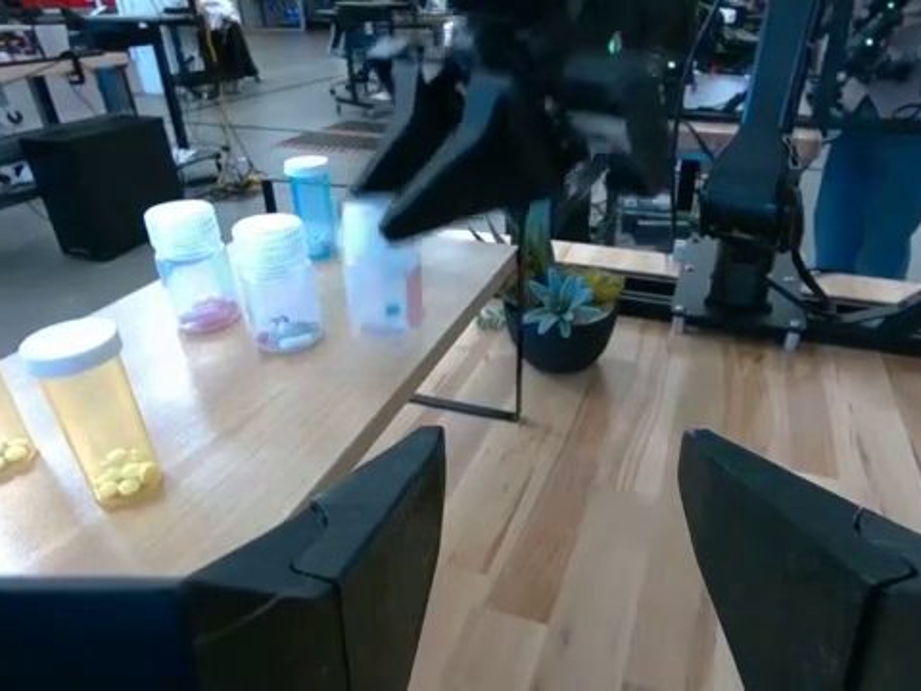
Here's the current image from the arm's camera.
Along where the gripper points, the separation between its tips and the yellow medicine bottle near (73,352) is 8.1 cm.
Aligning the TCP with the yellow medicine bottle near (73,352) requires a shift to the left.
